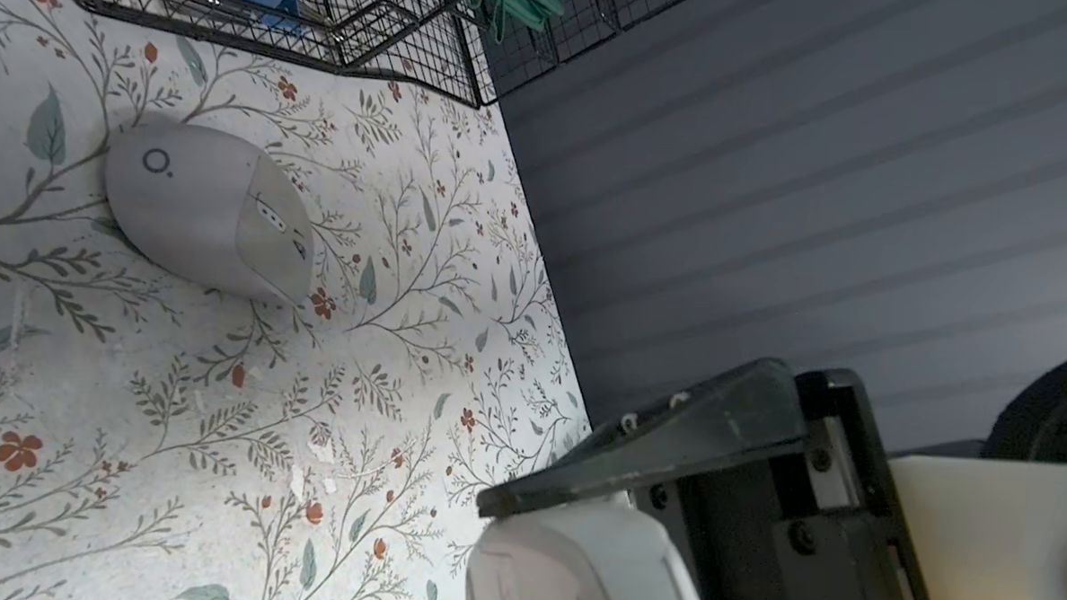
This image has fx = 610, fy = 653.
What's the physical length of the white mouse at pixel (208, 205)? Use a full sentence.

The longest measurement of the white mouse at pixel (208, 205) is around 0.095 m.

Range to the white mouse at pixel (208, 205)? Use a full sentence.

From the viewpoint of this photo, the white mouse at pixel (208, 205) is 0.265 m away.

